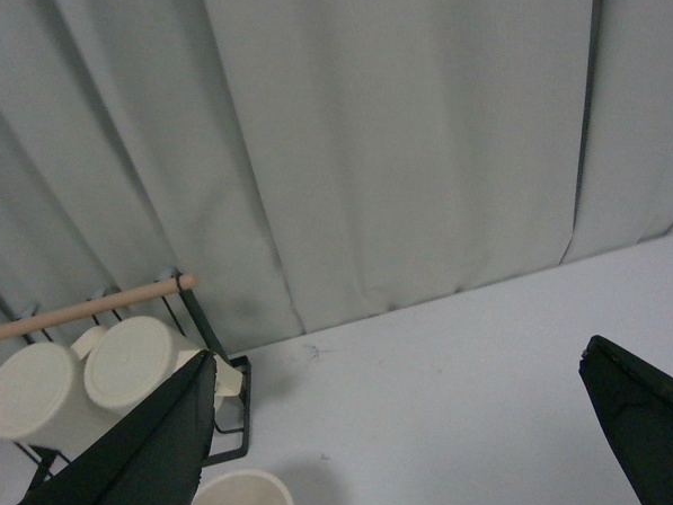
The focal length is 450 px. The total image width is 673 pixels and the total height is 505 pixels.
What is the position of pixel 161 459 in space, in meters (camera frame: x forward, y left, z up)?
(0.076, 0.029, -0.035)

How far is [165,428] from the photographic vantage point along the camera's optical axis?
0.251ft

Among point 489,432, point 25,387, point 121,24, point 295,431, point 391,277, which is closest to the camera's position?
point 121,24

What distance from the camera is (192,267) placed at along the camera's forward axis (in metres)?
0.440

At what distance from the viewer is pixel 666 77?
1.302 feet

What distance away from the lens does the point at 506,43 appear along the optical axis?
0.361 m

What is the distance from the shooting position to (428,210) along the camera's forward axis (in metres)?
0.453

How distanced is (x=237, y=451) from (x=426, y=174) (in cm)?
31.5

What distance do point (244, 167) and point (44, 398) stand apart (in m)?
0.237

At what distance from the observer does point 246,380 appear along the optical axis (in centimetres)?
47.8

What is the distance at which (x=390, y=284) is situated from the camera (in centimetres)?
50.9

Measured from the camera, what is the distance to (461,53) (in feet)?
1.185

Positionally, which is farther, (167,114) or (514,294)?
(514,294)

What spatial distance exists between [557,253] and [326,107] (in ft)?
1.085

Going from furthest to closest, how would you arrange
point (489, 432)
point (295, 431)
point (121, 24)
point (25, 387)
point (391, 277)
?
point (391, 277) → point (295, 431) → point (489, 432) → point (25, 387) → point (121, 24)

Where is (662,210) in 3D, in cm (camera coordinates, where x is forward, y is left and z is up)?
(51.0, -37.8, 4.9)

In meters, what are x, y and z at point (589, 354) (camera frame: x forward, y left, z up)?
(0.096, -0.055, -0.022)

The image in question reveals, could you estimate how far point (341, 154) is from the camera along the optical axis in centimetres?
39.7

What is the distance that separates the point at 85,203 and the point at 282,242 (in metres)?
0.177

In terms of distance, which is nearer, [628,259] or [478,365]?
[478,365]

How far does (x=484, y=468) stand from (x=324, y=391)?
16.9cm

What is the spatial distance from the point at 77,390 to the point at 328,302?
0.255 metres

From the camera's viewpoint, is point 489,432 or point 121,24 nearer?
point 121,24
